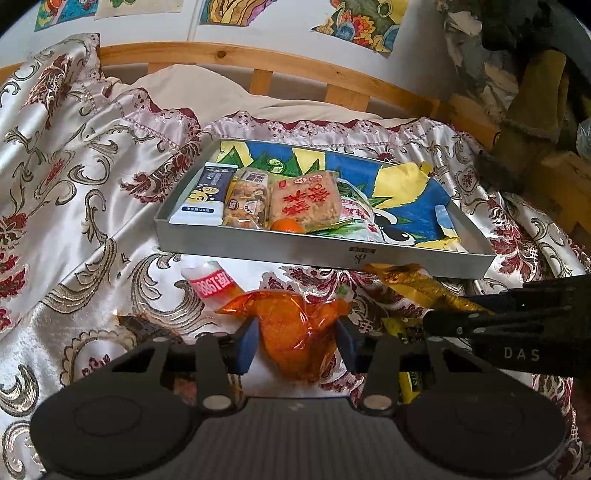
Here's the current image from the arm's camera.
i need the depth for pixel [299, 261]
That's 24.2 centimetres.
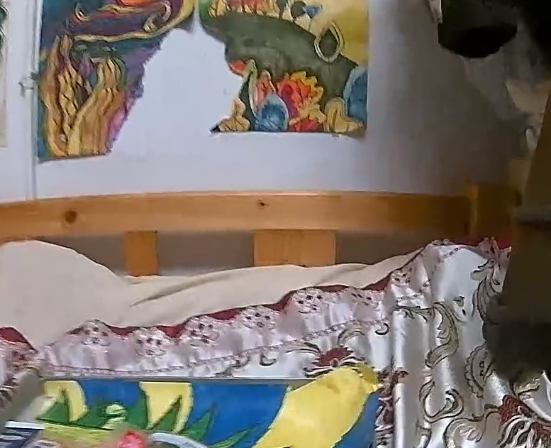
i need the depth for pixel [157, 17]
That's 78.3 centimetres.
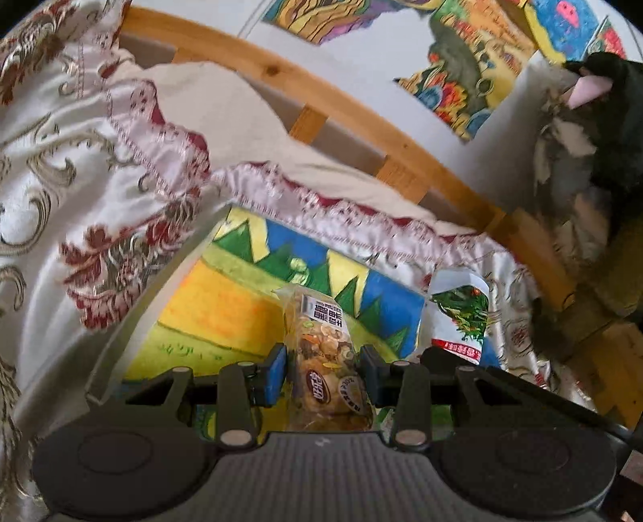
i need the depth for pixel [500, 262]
That's 49.2 centimetres.
